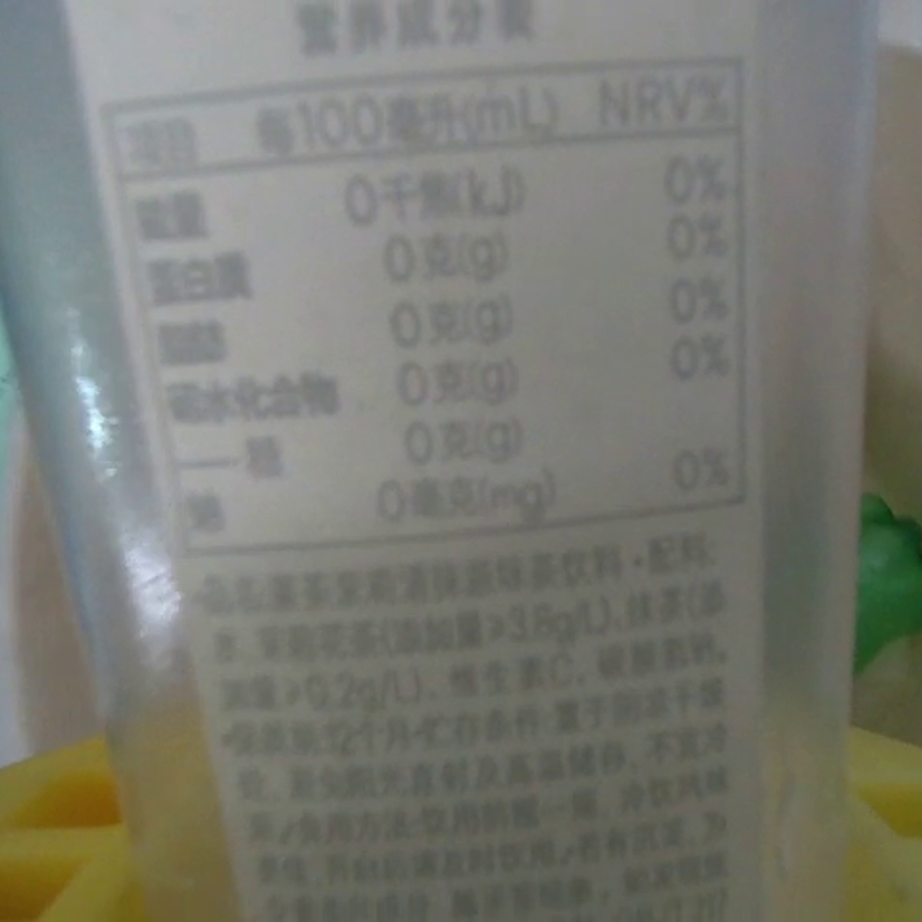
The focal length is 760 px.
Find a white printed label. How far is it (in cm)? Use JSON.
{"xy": [429, 241], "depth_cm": 5.0}
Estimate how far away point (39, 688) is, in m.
0.148
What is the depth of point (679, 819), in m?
0.058
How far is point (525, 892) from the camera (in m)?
0.057
